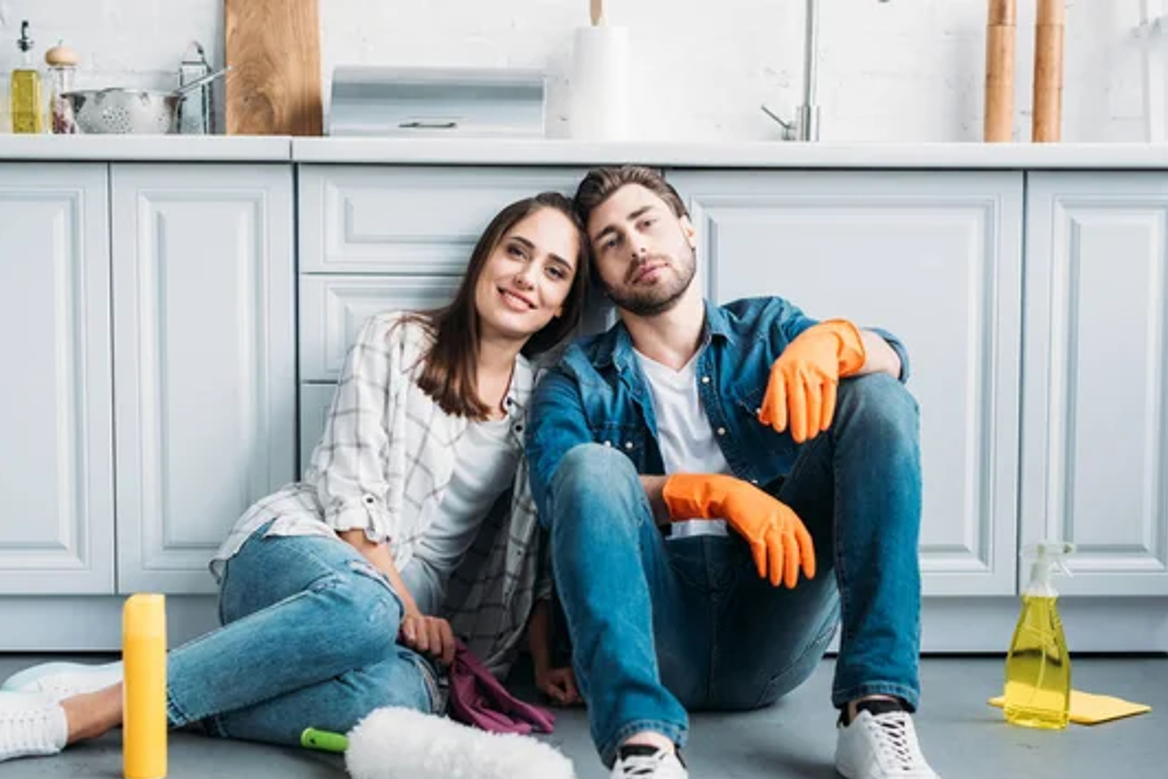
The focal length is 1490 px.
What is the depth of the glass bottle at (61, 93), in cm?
298.6
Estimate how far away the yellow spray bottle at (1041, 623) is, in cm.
221.9
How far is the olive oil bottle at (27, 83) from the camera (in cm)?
299.6
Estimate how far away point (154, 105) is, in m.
2.775
